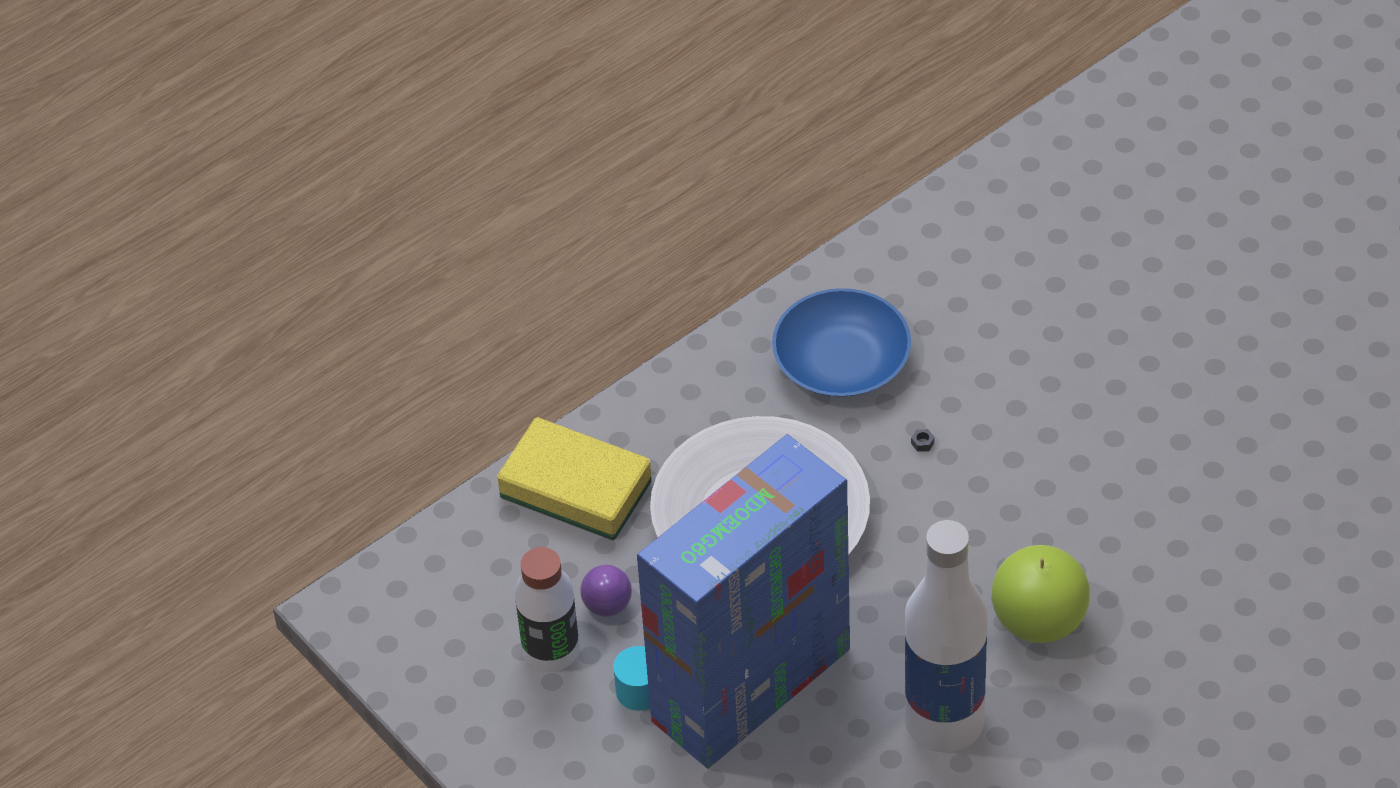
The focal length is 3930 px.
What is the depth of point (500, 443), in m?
4.058
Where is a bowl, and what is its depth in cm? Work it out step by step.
Position in the image: (841, 342)
Opposite edges: (772, 342), (910, 342)
Apparent size = 910 - 772 = 138 px
Physical size ≈ 11.1 cm
Distance = focal length · physical size / apparent size = 3930 · 11.1 / 138 = 316.1 cm
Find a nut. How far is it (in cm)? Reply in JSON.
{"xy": [922, 435], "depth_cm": 313.3}
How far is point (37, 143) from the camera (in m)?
4.346
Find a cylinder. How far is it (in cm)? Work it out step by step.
Position in the image: (632, 678)
Opposite edges: (628, 648), (633, 709)
Apparent size = √((633 - 628)² + (709 - 648)²) = 61 px
Physical size ≈ 4.7 cm
Distance = focal length · physical size / apparent size = 3930 · 4.7 / 61 = 302.8 cm
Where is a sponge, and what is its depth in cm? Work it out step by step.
Position in the image: (574, 478)
Opposite edges: (511, 454), (638, 502)
Apparent size = √((638 - 511)² + (502 - 454)²) = 136 px
Physical size ≈ 10.9 cm
Distance = focal length · physical size / apparent size = 3930 · 10.9 / 136 = 315.0 cm
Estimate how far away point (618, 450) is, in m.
3.105
